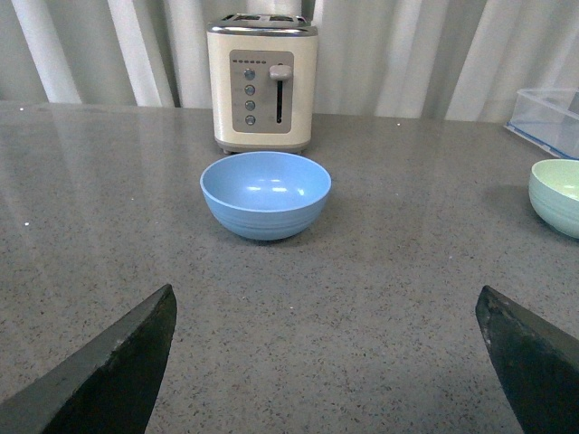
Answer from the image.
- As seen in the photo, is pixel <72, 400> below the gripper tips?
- yes
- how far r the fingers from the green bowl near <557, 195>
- approx. 40.8 centimeters
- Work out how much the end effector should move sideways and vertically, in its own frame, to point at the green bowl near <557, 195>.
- right: 28.5 centimeters, down: 10.0 centimeters
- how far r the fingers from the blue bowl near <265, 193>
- approx. 35.3 centimeters
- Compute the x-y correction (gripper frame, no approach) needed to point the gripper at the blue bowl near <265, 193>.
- left: 3.7 centimeters, down: 12.5 centimeters
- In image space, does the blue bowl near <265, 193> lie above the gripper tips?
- yes
